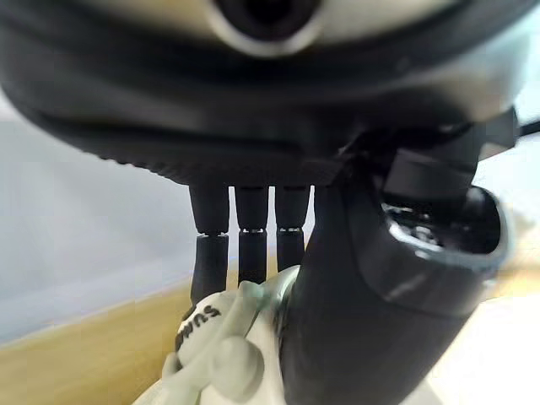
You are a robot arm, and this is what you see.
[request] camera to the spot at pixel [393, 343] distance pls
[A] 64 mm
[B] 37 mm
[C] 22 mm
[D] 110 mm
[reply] [A] 64 mm
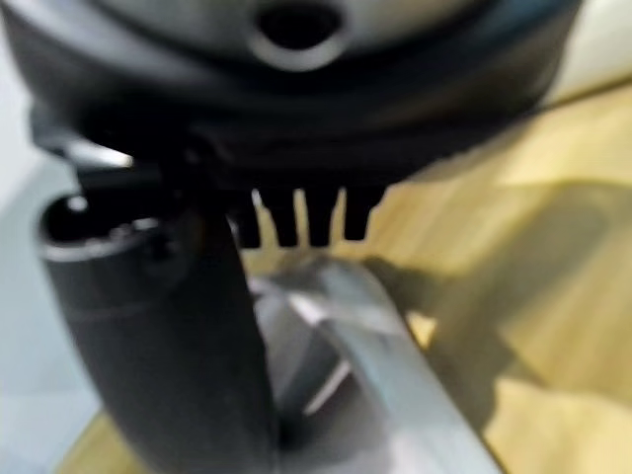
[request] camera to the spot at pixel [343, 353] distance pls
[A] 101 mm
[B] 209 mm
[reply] [A] 101 mm
